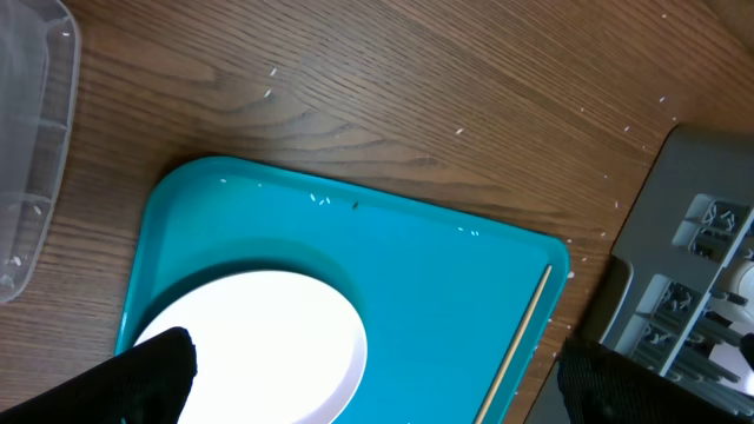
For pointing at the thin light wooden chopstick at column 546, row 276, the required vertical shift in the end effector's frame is down.
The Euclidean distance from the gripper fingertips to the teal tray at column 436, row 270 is 27.7 centimeters.
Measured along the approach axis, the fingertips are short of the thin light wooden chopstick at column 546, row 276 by 28.0 centimeters.
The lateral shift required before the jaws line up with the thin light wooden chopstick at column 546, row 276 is 18.6 centimeters right.
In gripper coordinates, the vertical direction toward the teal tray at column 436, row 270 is down.
